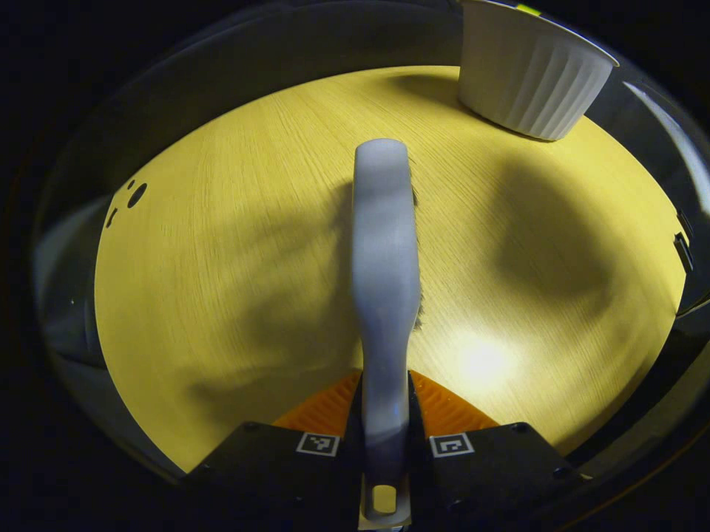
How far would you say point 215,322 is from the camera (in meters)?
0.159

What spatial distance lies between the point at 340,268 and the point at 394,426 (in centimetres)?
11.4

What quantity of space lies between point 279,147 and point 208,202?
3.83 inches

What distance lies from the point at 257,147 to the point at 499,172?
0.839 feet

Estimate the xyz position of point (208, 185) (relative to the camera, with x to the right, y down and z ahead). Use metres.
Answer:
(-0.164, -0.100, 0.211)

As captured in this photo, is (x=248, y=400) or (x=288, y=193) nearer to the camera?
(x=248, y=400)

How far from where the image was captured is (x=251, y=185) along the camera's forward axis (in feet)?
0.658

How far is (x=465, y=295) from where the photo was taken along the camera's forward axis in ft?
0.465

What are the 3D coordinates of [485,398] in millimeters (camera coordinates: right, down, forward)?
(83, 101, 116)

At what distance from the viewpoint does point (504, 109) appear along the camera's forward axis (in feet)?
0.562

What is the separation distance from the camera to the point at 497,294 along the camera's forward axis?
13.9 centimetres

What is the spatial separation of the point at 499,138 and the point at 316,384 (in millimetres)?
312

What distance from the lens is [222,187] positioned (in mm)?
207

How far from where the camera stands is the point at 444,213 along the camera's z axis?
0.537ft

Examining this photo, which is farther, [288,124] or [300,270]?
[288,124]

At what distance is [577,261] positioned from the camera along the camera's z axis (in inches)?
5.25

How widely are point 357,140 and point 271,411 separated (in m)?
0.274

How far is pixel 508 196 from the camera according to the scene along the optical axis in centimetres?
16.2

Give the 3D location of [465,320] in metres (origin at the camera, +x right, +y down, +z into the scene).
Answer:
(0.070, 0.040, 0.136)

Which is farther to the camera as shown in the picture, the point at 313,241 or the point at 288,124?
the point at 288,124

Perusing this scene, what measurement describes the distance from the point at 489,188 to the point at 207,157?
0.325 meters
